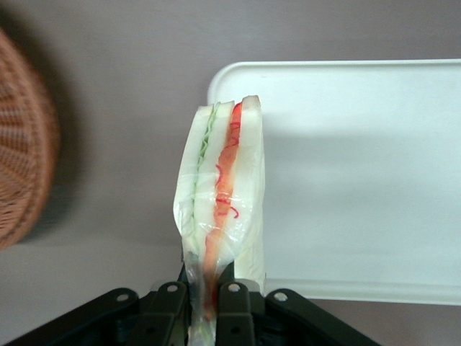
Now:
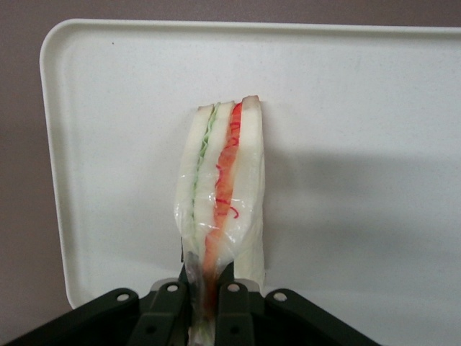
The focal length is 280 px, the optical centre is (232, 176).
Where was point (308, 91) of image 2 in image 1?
[416, 105]
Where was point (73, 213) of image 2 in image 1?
hidden
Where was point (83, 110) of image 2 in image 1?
hidden
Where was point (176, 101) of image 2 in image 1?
[312, 118]
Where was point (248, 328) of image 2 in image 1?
on the gripper
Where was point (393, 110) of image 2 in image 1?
out of view
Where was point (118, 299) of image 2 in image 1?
on the gripper
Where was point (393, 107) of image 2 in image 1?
out of view
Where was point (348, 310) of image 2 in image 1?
[436, 262]
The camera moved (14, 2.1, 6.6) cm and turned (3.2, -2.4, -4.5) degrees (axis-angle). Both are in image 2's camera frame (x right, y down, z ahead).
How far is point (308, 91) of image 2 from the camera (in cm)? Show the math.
Same point in image 1: (416, 105)
Lens distortion: small
Corrected for the turn = (416, 105) rotated by (-3.2, 2.4, 4.5) degrees = (436, 135)
Parallax in x = 436 − 308 = 128 px
Pixels from centre = 436 − 232 = 204 px
Depth = (focal length × move right − pixels from centre × move ahead) ÷ parallax = (280 × 14 − 204 × 6.6) ÷ 128 = (3920 − 1346.4) ÷ 128 = 2573.6 ÷ 128 = 20.1 cm
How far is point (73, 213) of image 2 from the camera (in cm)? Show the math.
Same point in image 1: hidden, so can't triangulate
Depth by eye ≈ 24.9 cm
